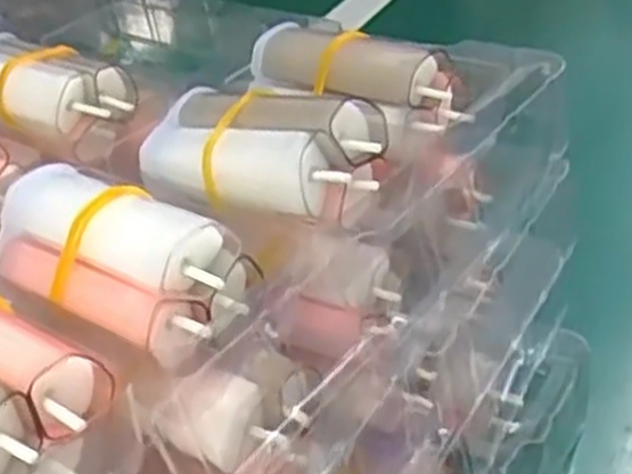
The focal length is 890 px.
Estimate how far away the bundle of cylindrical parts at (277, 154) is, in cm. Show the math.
Edges: (138, 149), (378, 186)
Physical size ≈ 6.4 cm
Size in pixels = √((378 − 138)² + (186 − 149)²) = 243 px
Depth = focal length × physical size / size in pixels = 890 × 6.4 / 243 = 23.4 cm
